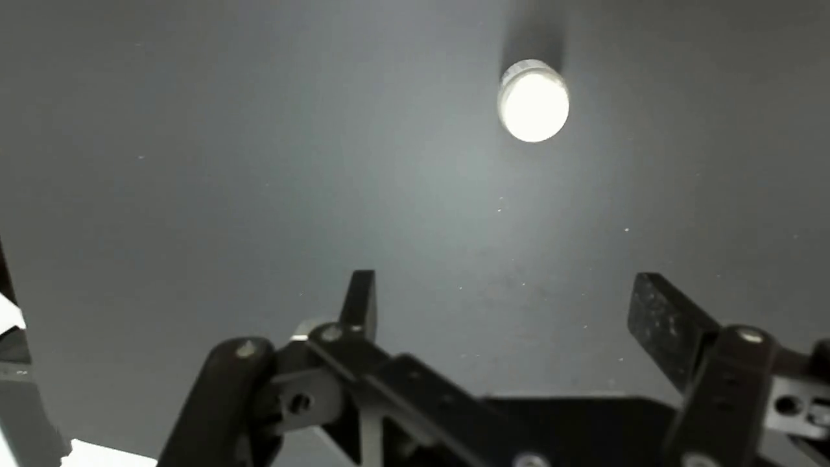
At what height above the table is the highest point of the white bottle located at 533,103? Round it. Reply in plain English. Measured up from the table, the highest point of the white bottle located at 533,103 is at 4 inches.
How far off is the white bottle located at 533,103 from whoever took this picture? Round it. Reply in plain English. As far as I can tell, the white bottle located at 533,103 is 13 inches from the camera.
